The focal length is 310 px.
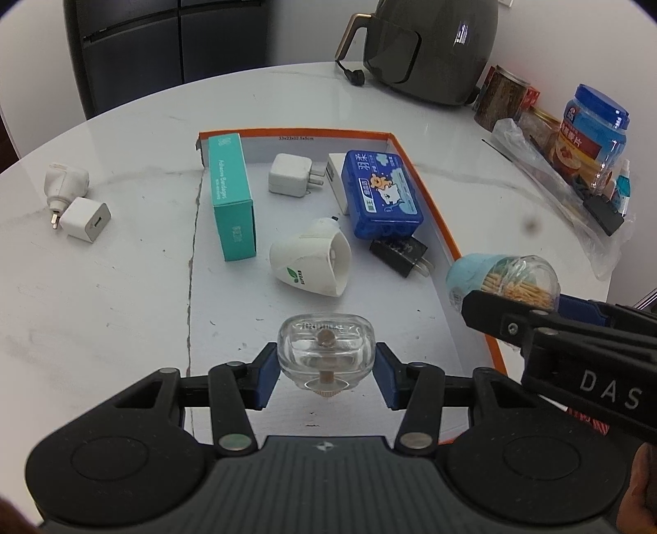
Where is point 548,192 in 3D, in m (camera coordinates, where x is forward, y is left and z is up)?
(0.425, -0.390, 0.157)

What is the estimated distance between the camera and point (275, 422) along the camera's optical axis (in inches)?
7.87

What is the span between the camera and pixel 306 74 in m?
0.533

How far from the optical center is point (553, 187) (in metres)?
0.419

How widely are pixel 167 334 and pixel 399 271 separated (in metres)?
0.211

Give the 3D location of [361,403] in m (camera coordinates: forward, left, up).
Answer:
(0.216, -0.025, -0.091)

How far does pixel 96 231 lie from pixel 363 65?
0.631 metres

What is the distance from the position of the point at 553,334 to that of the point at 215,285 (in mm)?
240

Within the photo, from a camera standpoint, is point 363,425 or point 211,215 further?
point 211,215

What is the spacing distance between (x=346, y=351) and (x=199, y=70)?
1.416m

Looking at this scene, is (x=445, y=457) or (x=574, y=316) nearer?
(x=445, y=457)

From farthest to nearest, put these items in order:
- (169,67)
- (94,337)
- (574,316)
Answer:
1. (169,67)
2. (94,337)
3. (574,316)

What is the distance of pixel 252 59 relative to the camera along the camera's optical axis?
1126 millimetres

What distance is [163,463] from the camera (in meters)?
0.048

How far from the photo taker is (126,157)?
329 millimetres

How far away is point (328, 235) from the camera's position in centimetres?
22.0

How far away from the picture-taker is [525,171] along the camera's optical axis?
45.5 cm

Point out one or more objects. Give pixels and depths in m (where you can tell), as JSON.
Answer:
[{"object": "orange-rimmed tray", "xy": [441, 230], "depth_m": 0.268}, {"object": "clear glass bottle", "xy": [326, 350]}, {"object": "blue case", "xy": [382, 193], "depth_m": 0.259}]
